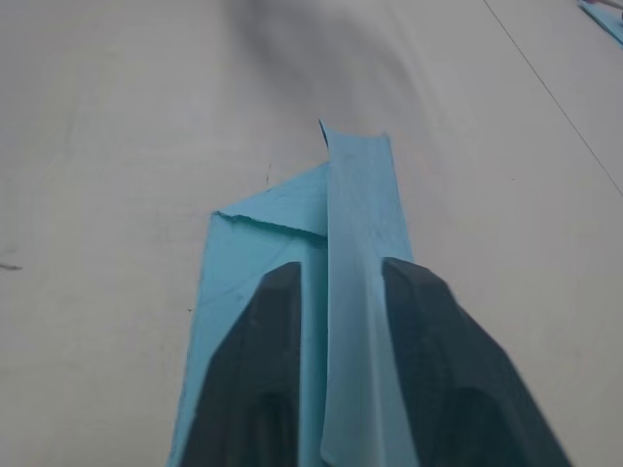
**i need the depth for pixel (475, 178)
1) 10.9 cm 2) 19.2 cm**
2)

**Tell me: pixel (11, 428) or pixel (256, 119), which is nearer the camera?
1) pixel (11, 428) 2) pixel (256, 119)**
1)

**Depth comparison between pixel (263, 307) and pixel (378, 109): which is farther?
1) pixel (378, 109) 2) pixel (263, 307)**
1)

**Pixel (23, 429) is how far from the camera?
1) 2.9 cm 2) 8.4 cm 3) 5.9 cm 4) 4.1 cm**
2)

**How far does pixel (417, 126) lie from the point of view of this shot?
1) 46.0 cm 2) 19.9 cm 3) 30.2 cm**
2)

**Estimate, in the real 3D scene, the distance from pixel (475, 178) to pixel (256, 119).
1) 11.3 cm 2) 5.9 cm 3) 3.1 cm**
1)

